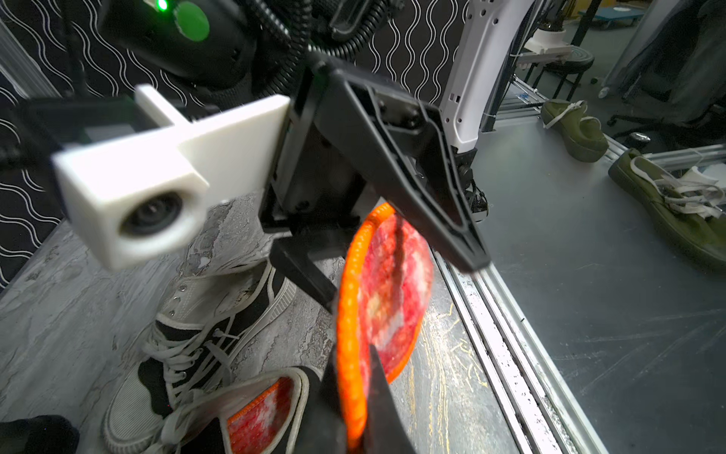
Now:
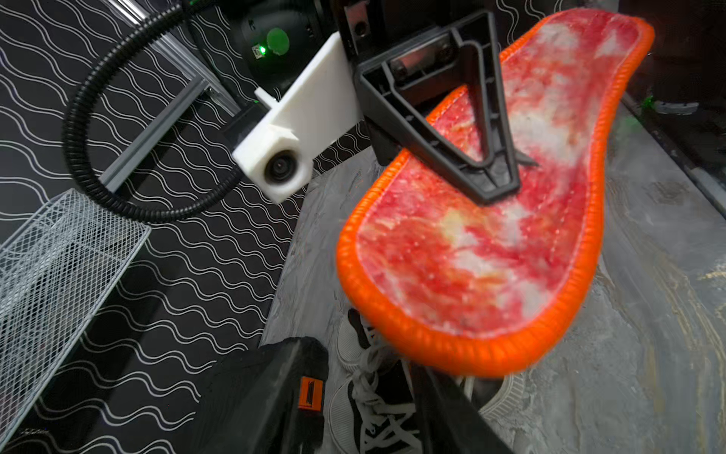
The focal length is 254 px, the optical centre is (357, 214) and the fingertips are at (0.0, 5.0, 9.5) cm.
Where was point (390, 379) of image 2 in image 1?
[200, 445]
